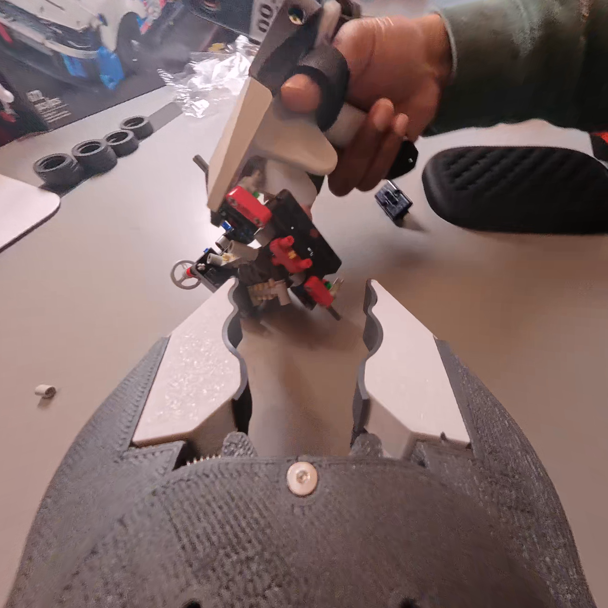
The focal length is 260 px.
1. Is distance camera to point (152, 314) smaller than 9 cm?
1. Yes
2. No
2
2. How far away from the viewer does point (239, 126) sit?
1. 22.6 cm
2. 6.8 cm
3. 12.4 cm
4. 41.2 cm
3
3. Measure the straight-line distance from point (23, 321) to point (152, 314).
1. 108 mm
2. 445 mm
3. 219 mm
1
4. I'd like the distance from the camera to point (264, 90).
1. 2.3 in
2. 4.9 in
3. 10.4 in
2
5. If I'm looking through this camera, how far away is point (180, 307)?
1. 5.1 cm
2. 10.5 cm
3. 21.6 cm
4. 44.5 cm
3
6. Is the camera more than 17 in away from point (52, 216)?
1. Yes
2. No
2
